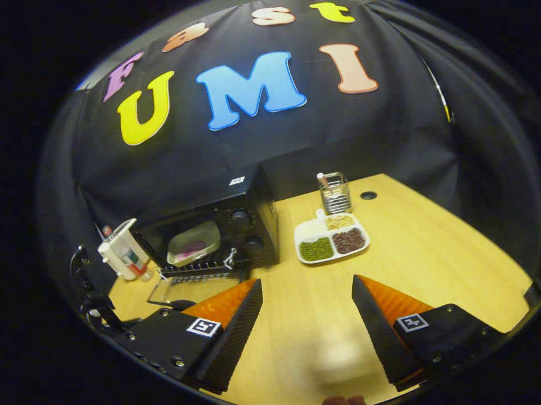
**Question:** How far into the scene is the point at <165, 180>, counting from the camera?
Options: 20.2 cm | 34.4 cm | 11.9 cm | 58.3 cm
**Answer:** 58.3 cm

**Question:** Give the depth of the point at <375, 212> relative to the camera.
Options: 39.3 cm | 19.5 cm
**Answer:** 39.3 cm

**Question:** How far apart are the point at <153, 170> and the point at <180, 100> in real space, point to point?
Options: 29.9 cm | 82.4 cm | 18.0 cm | 49.7 cm
**Answer:** 29.9 cm

**Question:** The point at <309, 244> is how far from the point at <354, 339>?
Options: 24.2 cm | 48.7 cm
**Answer:** 24.2 cm

